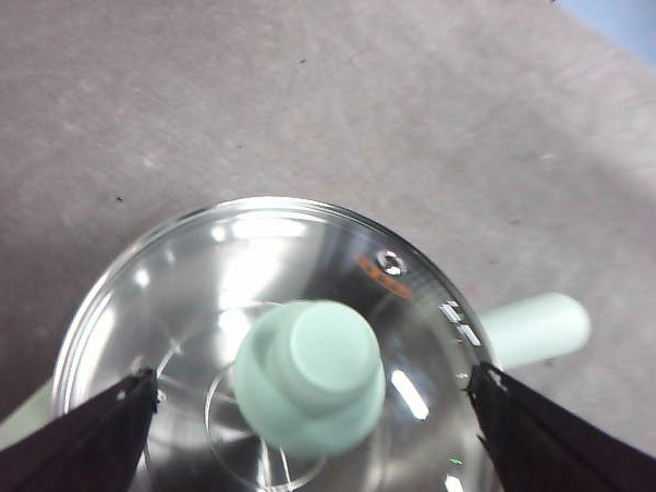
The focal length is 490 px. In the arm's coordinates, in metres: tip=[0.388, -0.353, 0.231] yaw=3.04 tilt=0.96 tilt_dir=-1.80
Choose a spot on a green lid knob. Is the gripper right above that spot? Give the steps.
Green lid knob: pixel (310, 376)
Spot straight below the gripper: (309, 399)
Offset right in the image ~ -0.001 m
Offset up in the image ~ 0.005 m
Image right, in the arm's axes = (cos(yaw), sin(yaw)) = (cos(3.04), sin(3.04)) = (-0.995, 0.101)
Image up, in the arm's axes = (-sin(yaw), cos(yaw)) = (-0.101, -0.995)
Move = offset right * image right + offset up * image up = -0.001 * (-0.995, 0.101) + 0.005 * (-0.101, -0.995) = (0.000, -0.005) m
Target = tip + move = (0.388, -0.353) + (0.000, -0.005) = (0.388, -0.358) m
Length of the move = sqrt(0.000**2 + (-0.005)**2) = 0.005 m
Lined up (within 0.02 m)? 0.005 < 0.02, so yes
